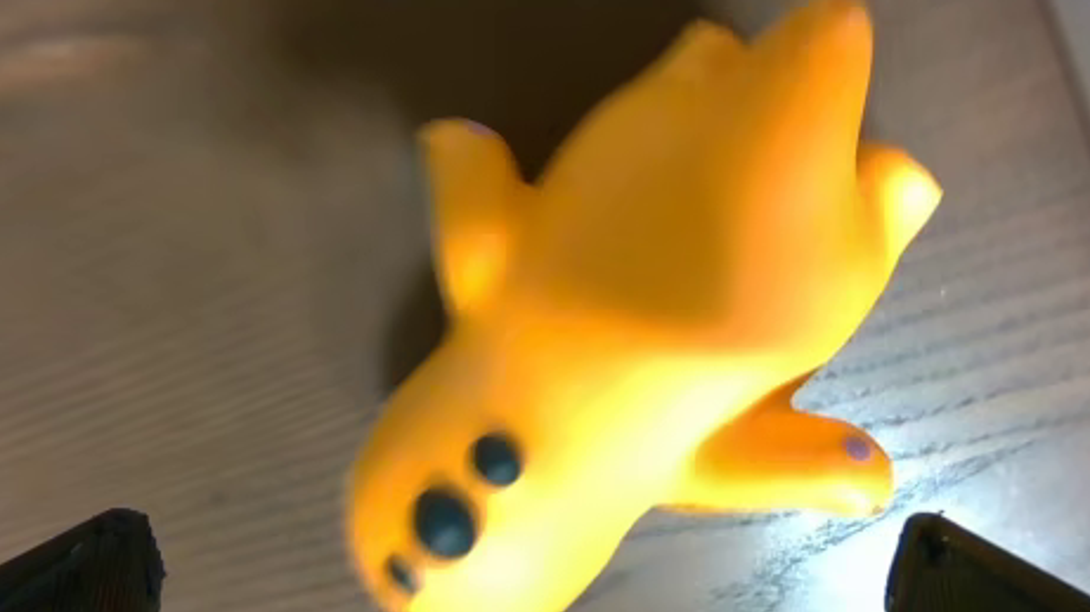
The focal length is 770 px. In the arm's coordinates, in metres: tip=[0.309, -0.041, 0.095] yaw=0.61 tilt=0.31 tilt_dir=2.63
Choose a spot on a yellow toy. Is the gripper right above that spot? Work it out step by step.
Yellow toy: pixel (660, 282)
Where the gripper would land: (536, 441)
Offset right in the image ≈ 0.020 m
Offset up in the image ≈ 0.027 m
Image right, in the arm's axes = (cos(yaw), sin(yaw)) = (cos(0.61), sin(0.61)) = (0.820, 0.573)
Image up, in the arm's axes = (-sin(yaw), cos(yaw)) = (-0.573, 0.820)
Move = offset right · image right + offset up · image up = 0.020 · (0.820, 0.573) + 0.027 · (-0.573, 0.820) = (0.001, 0.034) m
New position = tip + move = (0.309, -0.041) + (0.001, 0.034) = (0.310, -0.007) m
Length of the move = √(0.001² + 0.034²) = 0.034 m
Lined up (within 0.02 m)? 0.034 ≥ 0.02, so no
